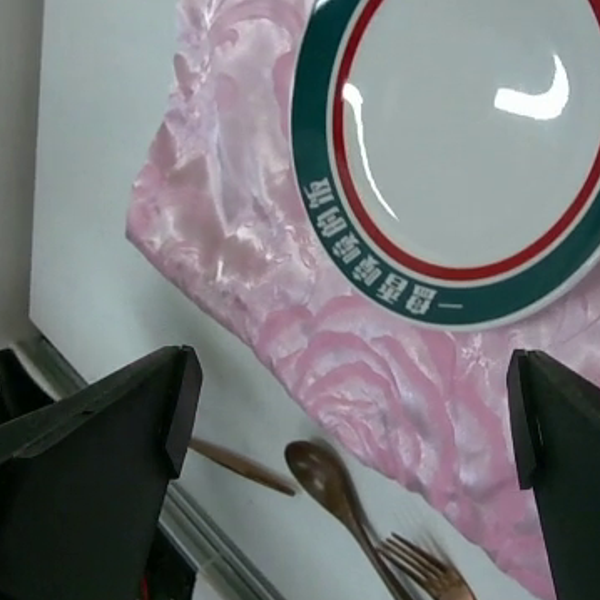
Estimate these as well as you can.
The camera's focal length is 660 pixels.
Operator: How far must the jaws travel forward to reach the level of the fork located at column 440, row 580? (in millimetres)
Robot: 20
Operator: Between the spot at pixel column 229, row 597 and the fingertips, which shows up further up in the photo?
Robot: The fingertips
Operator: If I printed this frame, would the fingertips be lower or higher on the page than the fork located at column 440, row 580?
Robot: Higher
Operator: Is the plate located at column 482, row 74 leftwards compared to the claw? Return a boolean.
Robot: False
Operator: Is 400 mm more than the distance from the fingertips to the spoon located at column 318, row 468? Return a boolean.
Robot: True
